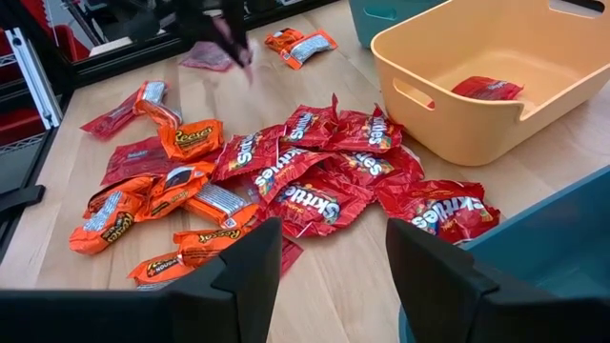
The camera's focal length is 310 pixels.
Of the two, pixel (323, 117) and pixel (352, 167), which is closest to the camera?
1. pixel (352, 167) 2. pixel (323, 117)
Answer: 1
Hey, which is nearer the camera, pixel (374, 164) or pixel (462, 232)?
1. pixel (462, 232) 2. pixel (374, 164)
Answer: 1
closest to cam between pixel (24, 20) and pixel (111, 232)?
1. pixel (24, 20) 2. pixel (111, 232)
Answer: 2
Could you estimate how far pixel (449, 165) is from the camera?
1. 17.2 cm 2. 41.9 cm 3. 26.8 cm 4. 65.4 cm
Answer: 3
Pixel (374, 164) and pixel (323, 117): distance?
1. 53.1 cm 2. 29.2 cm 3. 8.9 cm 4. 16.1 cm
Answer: 3
